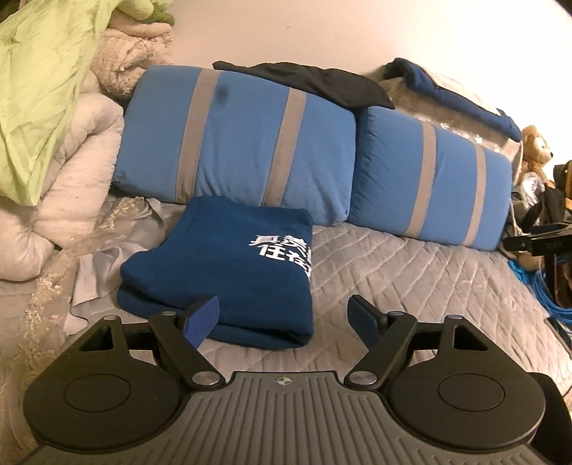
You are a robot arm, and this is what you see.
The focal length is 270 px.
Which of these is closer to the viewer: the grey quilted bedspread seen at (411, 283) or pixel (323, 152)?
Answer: The grey quilted bedspread seen at (411, 283), by the look of it.
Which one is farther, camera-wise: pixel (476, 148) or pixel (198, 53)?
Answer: My answer is pixel (198, 53).
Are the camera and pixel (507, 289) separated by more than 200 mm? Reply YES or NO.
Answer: YES
